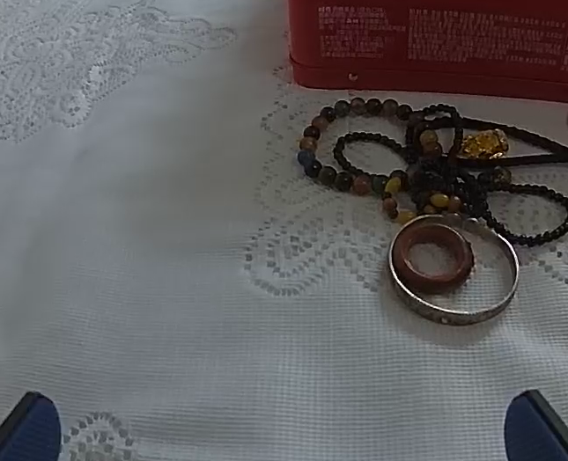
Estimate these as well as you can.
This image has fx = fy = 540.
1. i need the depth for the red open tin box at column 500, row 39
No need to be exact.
0.24 meters.
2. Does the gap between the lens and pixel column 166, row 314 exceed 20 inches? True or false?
False.
